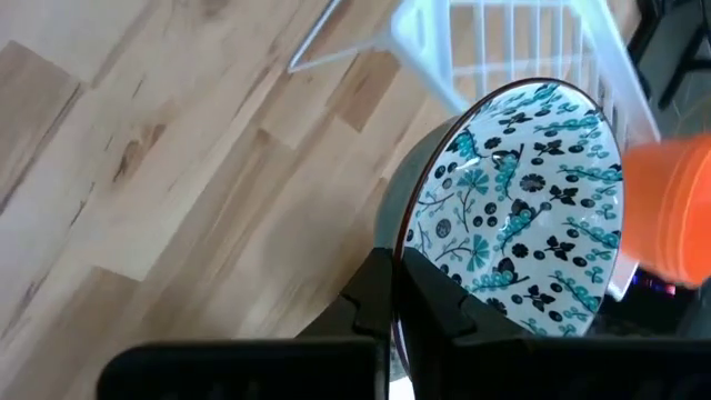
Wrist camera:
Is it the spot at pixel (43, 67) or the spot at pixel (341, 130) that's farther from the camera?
spot at pixel (341, 130)
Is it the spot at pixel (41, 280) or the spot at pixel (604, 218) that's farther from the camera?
spot at pixel (41, 280)
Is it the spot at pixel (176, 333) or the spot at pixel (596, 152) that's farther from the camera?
spot at pixel (176, 333)
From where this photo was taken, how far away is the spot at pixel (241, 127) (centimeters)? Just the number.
27.9
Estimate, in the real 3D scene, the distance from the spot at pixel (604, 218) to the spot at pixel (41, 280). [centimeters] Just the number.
32.3
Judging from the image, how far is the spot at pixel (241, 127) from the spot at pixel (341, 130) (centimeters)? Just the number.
8.9
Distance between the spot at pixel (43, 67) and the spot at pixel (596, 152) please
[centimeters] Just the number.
30.0
